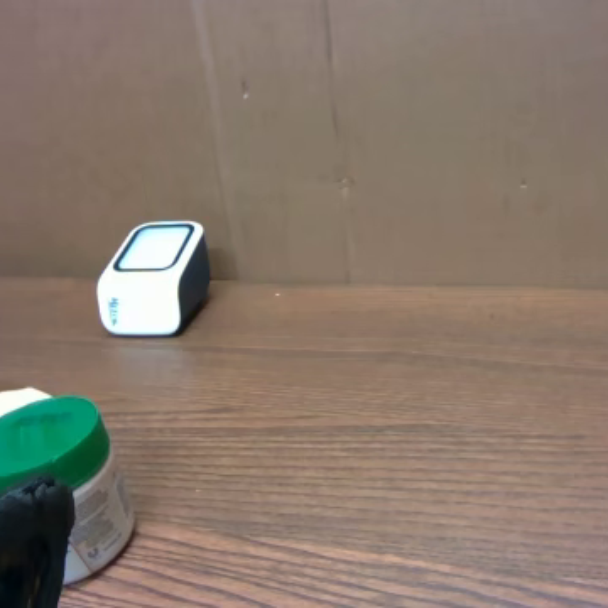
Depth comparison between the white barcode scanner and the green-lidded jar at [48, 439]: which is farther?
Answer: The white barcode scanner
Please work out how wide the white barcode scanner is.
Answer: Approximately 11.1 centimetres
Give an estimate of the distance between the white barcode scanner at [152, 281] and the green-lidded jar at [48, 439].
Answer: Approximately 28.3 centimetres
